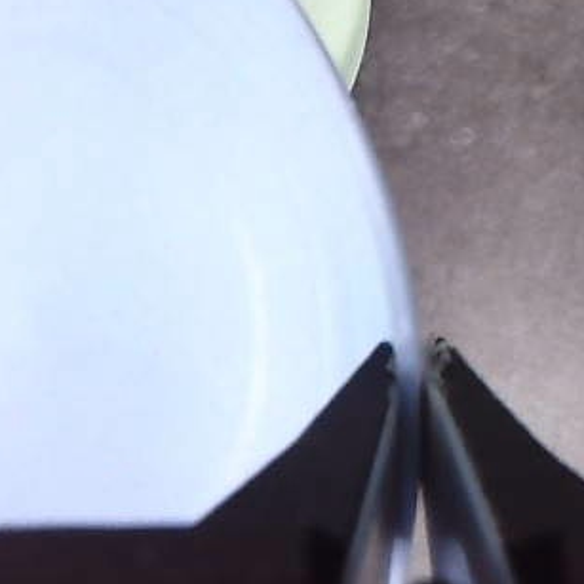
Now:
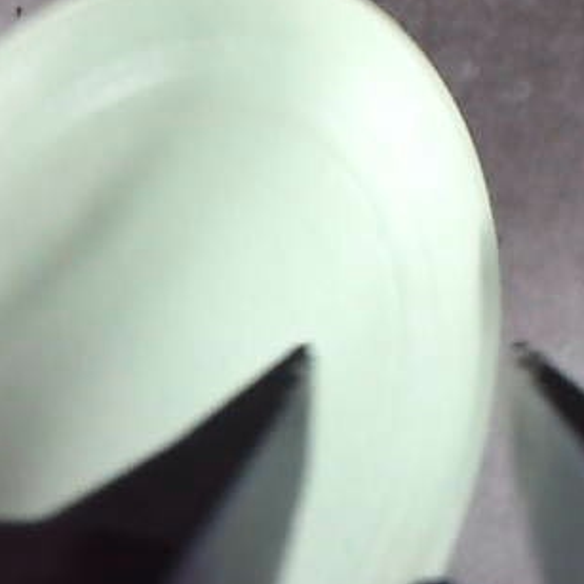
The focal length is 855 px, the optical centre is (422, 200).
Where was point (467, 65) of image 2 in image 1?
[416, 115]
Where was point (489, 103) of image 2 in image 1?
[438, 149]
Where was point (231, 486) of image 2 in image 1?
on the gripper
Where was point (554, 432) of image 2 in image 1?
on the gripper
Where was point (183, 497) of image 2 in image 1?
on the gripper
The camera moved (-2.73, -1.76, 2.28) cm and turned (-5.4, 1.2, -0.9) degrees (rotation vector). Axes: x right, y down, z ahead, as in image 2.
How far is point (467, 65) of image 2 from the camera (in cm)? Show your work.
Same point in image 1: (416, 115)
Lens distortion: small
Corrected for the turn = (416, 115) rotated by (5.4, -1.2, 0.9) degrees = (400, 32)
Disparity in x = 400 − 467 = -67 px
Pixels from centre = 400 − 422 = -22 px
Depth = (focal length × move right − pixels from centre × move ahead) ÷ disparity = (855 × (-2.73) − (-22) × 2.28) ÷ (-67) = (-2334.15 − (-50.16)) ÷ (-67) = -2283.99 ÷ (-67) = 34.1 cm
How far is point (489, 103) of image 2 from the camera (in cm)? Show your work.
Same point in image 1: (438, 149)
Lens distortion: small
Corrected for the turn = (438, 149) rotated by (5.4, -1.2, 0.9) degrees = (422, 68)
Disparity in x = 422 − 489 = -67 px
Pixels from centre = 422 − 422 = 0 px
Depth = (focal length × move right − pixels from centre × move ahead) ÷ disparity = (855 × (-2.73) − 0 × 2.28) ÷ (-67) = (-2334.15 − 0) ÷ (-67) = -2334.15 ÷ (-67) = 34.8 cm
